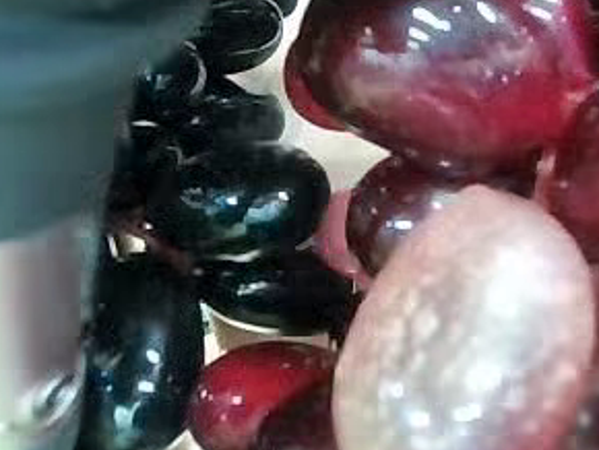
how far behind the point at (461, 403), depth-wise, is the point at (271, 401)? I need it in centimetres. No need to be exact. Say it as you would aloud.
Three centimetres
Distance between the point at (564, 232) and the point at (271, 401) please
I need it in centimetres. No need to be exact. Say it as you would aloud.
Five centimetres
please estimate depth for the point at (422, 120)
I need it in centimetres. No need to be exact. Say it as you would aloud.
Seven centimetres
